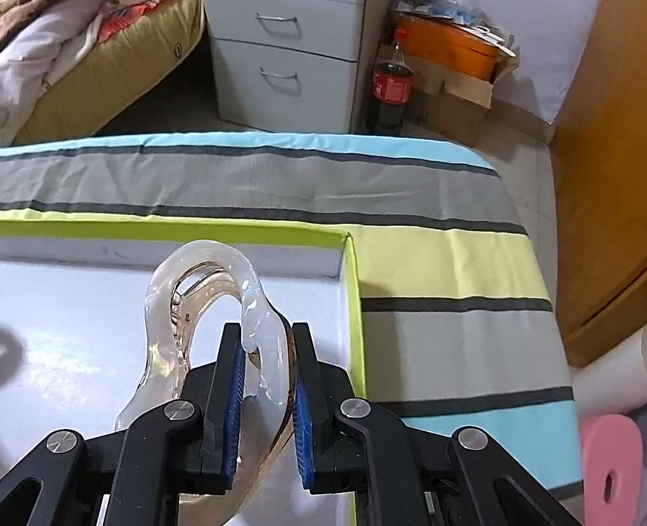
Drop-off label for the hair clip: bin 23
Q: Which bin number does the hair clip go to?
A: Bin 23
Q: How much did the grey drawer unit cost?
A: Can't tell from the photo
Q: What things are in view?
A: Hair claw clip, tray, striped cloth, bottle, drawers, cardboard box, bed
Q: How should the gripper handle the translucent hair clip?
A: Hold it gently but firmly, since the curved plastic could slip or crack if squeezed too hard.
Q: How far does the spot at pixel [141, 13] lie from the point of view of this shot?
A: Close to 24.8 inches.
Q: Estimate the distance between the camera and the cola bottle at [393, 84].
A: About 33.7 inches.
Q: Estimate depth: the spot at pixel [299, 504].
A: Close to 5.1 inches.
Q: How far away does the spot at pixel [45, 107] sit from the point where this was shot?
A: Maybe 19.6 inches.
